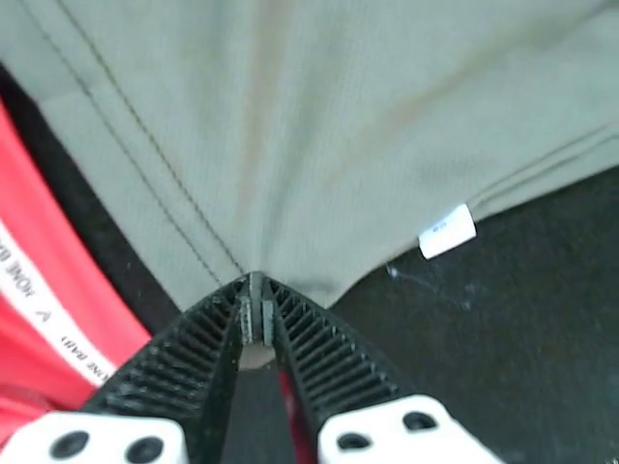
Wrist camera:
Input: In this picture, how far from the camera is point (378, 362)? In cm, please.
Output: 10.2 cm
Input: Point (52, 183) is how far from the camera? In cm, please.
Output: 13.9 cm
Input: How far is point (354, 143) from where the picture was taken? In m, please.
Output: 0.146 m
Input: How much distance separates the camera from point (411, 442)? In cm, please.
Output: 8.1 cm
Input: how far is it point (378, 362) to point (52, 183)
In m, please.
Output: 0.112 m
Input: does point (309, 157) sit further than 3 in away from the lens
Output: Yes
